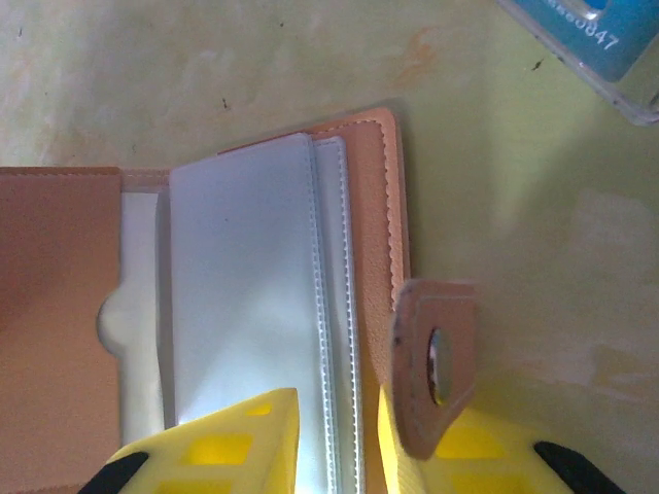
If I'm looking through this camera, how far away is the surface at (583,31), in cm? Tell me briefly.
From where the picture was taken, the surface at (583,31) is about 7.1 centimeters away.

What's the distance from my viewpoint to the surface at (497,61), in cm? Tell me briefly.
In camera coordinates, the surface at (497,61) has a depth of 8.5 centimeters.

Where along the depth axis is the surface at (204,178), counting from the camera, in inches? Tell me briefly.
Seen from the camera, the surface at (204,178) lies at a depth of 4.7 inches.

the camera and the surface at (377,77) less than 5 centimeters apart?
No

